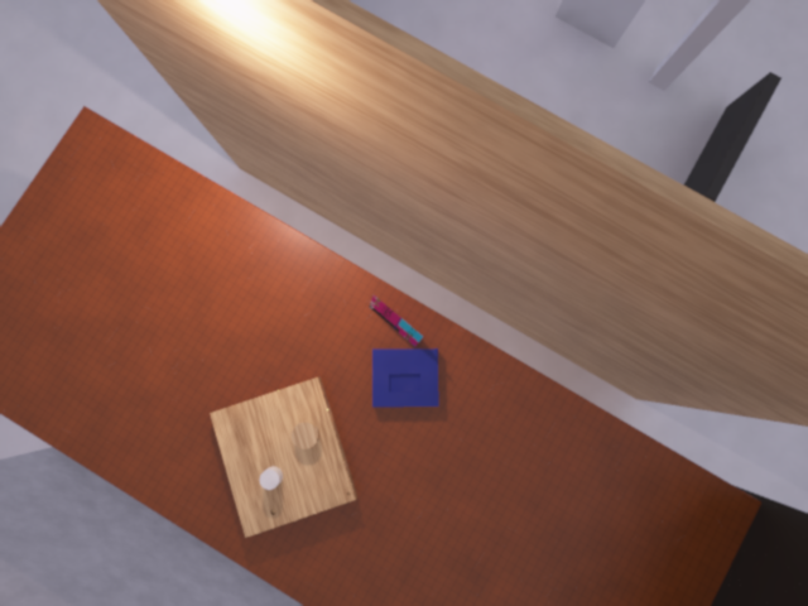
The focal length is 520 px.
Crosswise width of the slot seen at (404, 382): 3.1 centimeters
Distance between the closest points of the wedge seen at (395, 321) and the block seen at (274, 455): 15.0 centimeters
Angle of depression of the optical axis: 84 degrees
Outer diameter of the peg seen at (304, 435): 4.4 centimeters
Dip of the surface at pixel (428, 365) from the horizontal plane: 0 degrees
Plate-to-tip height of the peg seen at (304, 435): 1.7 centimeters
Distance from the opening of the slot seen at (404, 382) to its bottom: 0.5 centimeters
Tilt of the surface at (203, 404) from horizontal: 0 degrees
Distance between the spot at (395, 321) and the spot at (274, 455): 30.8 centimeters
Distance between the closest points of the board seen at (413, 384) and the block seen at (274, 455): 7.3 centimeters
